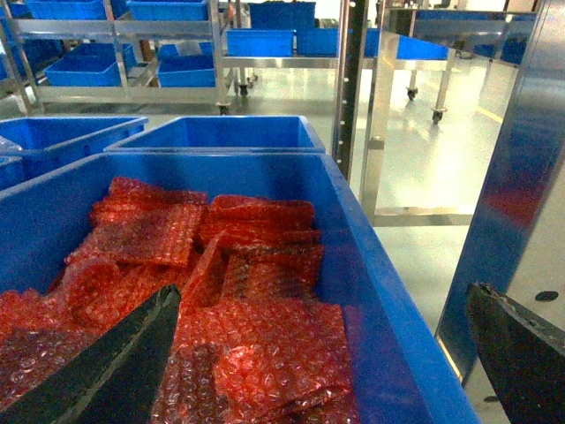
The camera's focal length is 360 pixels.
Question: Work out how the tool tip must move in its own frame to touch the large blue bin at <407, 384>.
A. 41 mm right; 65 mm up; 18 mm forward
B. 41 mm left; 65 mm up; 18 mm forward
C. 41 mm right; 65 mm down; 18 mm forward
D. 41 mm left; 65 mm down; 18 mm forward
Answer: C

